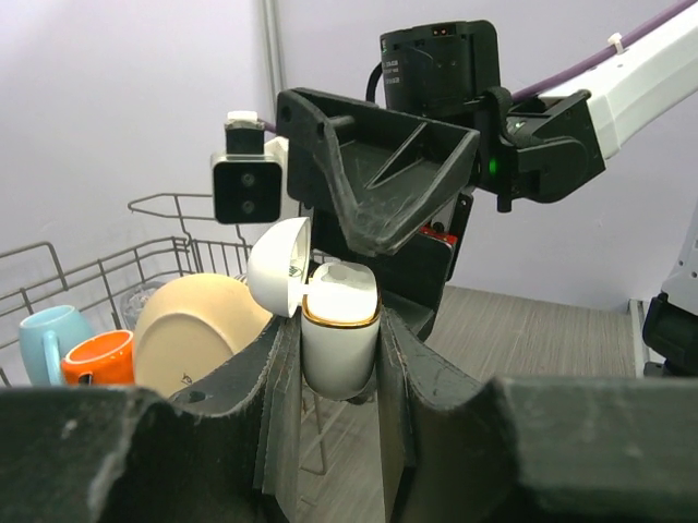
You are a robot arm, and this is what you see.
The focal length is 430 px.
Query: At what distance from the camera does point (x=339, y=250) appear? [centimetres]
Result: 25.2
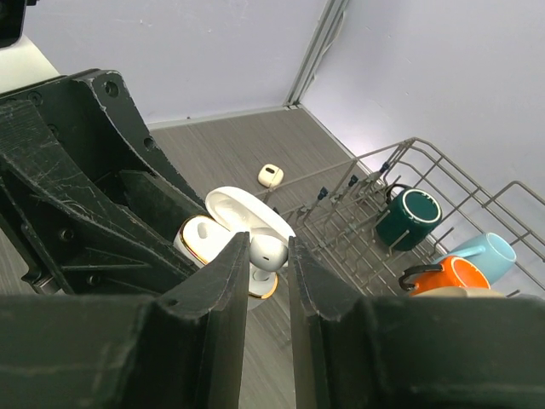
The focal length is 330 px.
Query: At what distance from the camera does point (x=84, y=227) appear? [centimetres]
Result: 15.5
